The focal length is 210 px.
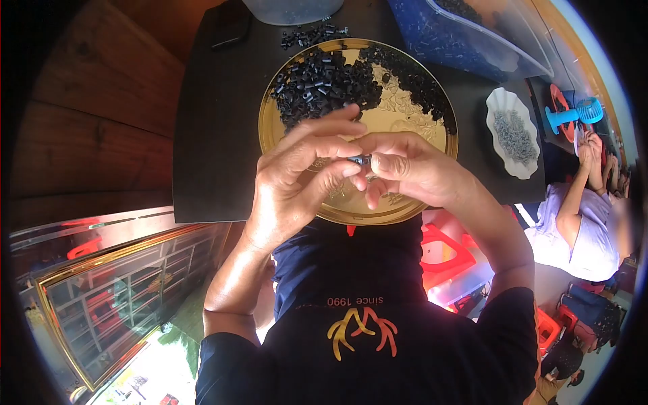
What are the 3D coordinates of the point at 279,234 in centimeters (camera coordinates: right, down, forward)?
(-4.4, 2.3, 19.2)

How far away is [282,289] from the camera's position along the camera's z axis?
40.5 cm

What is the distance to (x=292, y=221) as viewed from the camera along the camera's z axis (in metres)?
0.182

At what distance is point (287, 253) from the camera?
0.468 meters

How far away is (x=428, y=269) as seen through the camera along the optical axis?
596mm

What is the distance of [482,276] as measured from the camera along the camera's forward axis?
21.12 inches

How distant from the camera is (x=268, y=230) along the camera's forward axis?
0.625 feet

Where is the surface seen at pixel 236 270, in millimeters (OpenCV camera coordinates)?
(-114, 75, 236)

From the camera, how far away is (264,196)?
0.545ft

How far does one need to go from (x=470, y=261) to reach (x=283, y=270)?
610 mm

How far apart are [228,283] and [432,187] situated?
276 millimetres

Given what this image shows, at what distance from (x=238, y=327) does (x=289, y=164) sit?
0.837ft

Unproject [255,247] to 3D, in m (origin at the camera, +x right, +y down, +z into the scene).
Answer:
(-0.075, 0.039, 0.209)

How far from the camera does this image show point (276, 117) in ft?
0.883

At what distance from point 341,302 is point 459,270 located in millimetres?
530

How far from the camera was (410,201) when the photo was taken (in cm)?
28.7

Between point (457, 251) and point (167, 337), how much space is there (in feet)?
4.101

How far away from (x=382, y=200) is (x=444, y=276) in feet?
1.634
